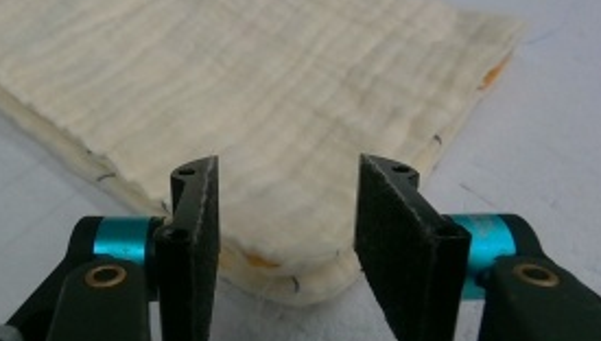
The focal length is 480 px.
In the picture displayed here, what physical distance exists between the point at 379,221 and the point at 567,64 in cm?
14.4

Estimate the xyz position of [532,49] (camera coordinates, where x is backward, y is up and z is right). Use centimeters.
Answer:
(-19.7, 4.7, 8.9)

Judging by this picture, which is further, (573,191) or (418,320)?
(573,191)

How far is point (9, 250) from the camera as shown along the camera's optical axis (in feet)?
0.418

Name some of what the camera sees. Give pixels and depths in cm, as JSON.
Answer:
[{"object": "cloth", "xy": [291, 278], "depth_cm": 12.6}]

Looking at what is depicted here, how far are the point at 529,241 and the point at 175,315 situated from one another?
0.056 m

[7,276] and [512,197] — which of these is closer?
[7,276]

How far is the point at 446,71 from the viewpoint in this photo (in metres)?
0.170

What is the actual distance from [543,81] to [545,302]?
0.469 feet

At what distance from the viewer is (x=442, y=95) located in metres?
0.164

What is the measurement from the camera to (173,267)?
7.0cm

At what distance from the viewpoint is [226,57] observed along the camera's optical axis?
18.2 centimetres

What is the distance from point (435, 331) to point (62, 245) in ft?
0.347

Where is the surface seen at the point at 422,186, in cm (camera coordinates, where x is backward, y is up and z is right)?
(-15.2, -0.5, 3.7)

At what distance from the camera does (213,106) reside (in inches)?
6.58

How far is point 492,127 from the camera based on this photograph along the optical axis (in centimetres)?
16.9

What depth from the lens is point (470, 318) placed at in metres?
0.109

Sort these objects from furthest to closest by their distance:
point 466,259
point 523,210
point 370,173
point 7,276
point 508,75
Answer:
point 508,75
point 523,210
point 7,276
point 370,173
point 466,259
